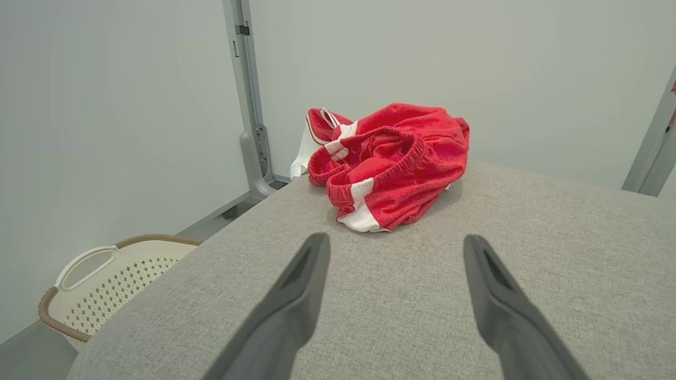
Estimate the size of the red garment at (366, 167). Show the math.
Physical span ≈ 18.1 cm
Endpoints: (308, 169), (465, 165)
Span in pixels = √((465 - 308)² + (169 - 165)²) = 157 px
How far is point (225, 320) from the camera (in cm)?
24.6
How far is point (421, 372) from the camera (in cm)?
21.8
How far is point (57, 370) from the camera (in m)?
0.520
